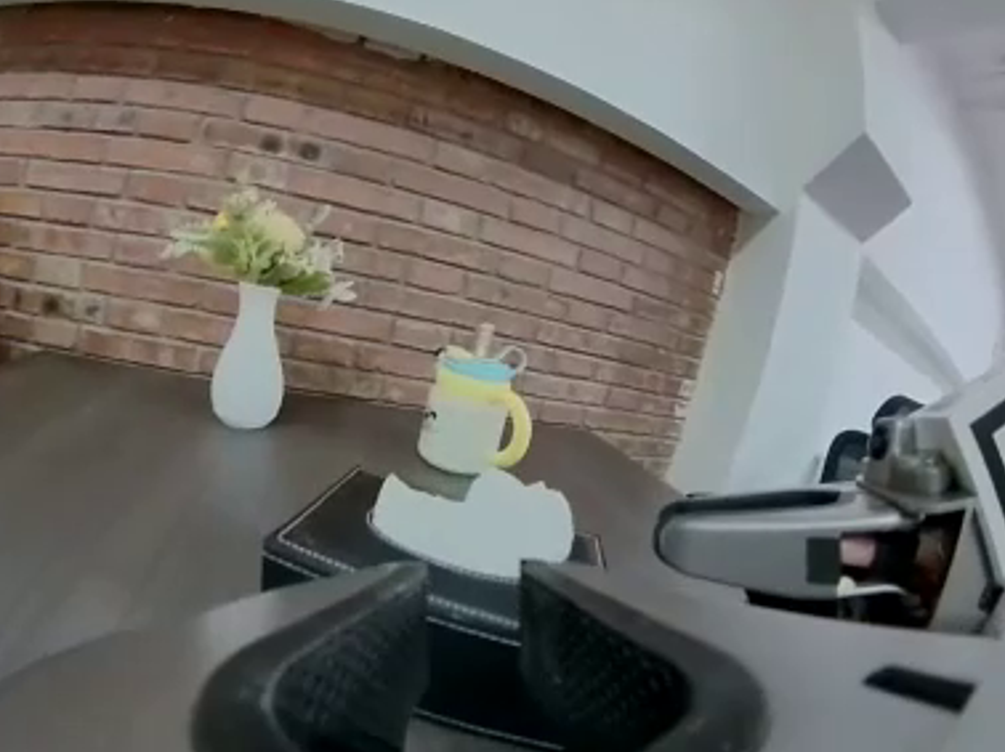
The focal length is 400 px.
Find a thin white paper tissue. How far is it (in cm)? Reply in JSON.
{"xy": [506, 524], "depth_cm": 24.5}
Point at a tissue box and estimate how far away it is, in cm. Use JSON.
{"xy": [477, 689], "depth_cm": 18.8}
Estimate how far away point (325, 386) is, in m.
0.76
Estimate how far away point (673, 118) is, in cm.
70.6
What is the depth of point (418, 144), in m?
0.70
